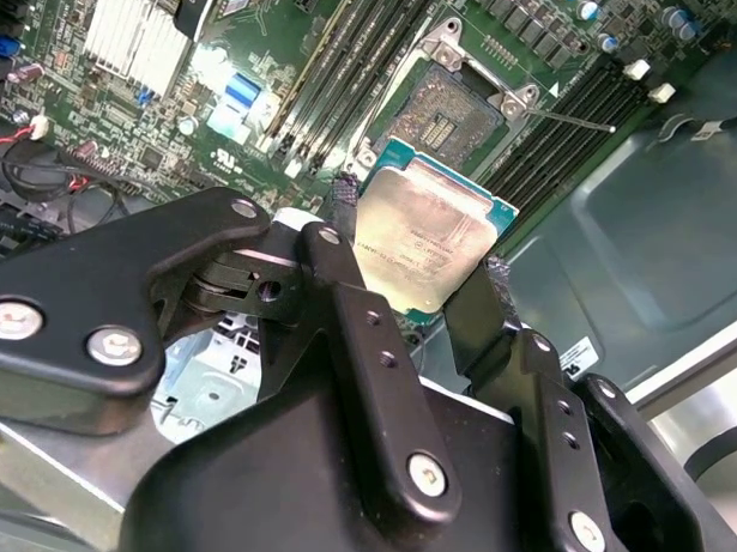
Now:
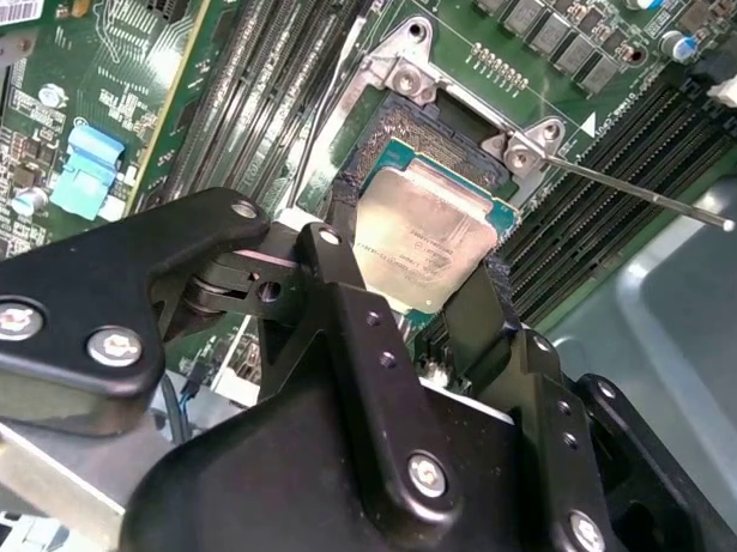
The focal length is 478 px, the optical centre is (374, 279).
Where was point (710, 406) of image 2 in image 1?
[616, 254]
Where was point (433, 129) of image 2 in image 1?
[458, 88]
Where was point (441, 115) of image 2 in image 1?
[463, 78]
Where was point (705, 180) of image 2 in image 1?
[625, 130]
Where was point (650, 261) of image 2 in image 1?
[593, 183]
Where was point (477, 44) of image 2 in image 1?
[488, 36]
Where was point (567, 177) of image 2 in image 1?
[540, 124]
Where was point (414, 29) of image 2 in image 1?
[450, 25]
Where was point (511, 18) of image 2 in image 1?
[509, 21]
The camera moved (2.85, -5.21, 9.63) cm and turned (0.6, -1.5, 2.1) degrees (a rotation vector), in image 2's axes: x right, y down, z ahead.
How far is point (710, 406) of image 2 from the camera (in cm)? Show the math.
Same point in image 1: (616, 254)
Lens distortion: small
With the camera's turn undone = (616, 254) rotated by (-0.6, 1.5, -2.1) degrees = (631, 250)
Disparity in y = 250 - 406 = -156 px
Pixels from centre = 250 - 279 = -29 px
Depth = (focal length × move down - pixels from centre × move ahead) / disparity = (478 × (-5.21) - (-29) × 9.63) / (-156) = (-2490.38 - (-279.27)) / (-156) = -2211.11 / (-156) = 14.2 cm
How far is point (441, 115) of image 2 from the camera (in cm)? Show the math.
Same point in image 1: (463, 78)
Lens distortion: small
With the camera's turn undone = (463, 78) rotated by (-0.6, 1.5, -2.1) degrees = (468, 80)
Disparity in y = 80 - 115 = -35 px
Pixels from centre = 80 - 279 = -199 px
Depth = (focal length × move down - pixels from centre × move ahead) / disparity = (478 × (-5.21) - (-199) × 9.63) / (-35) = (-2490.38 - (-1916.37)) / (-35) = -574.01 / (-35) = 16.4 cm
